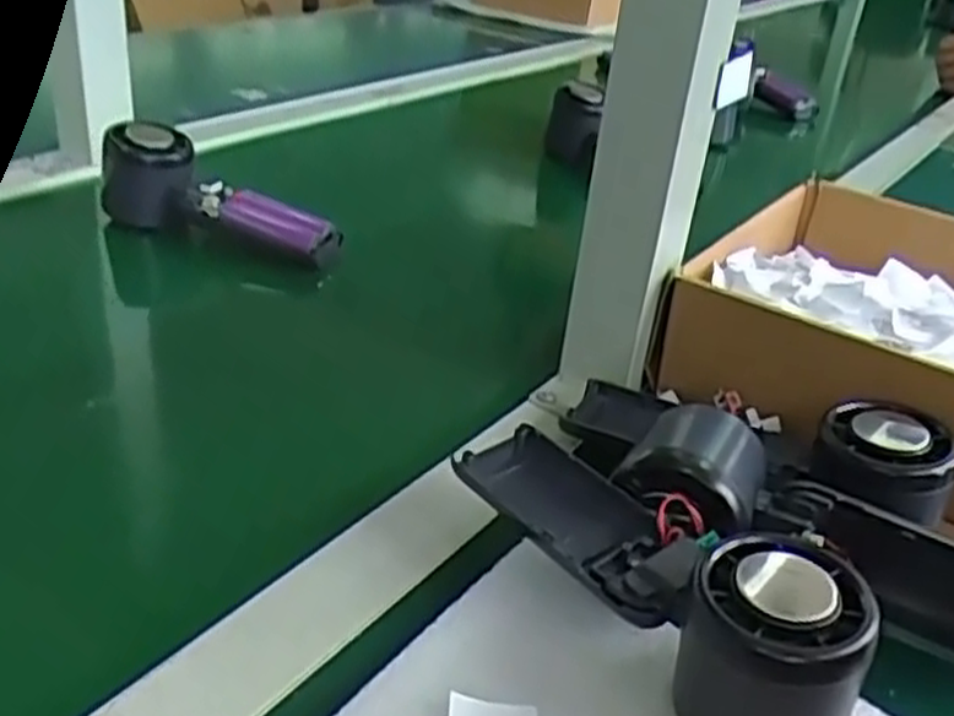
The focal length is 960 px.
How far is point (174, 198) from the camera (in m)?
0.603
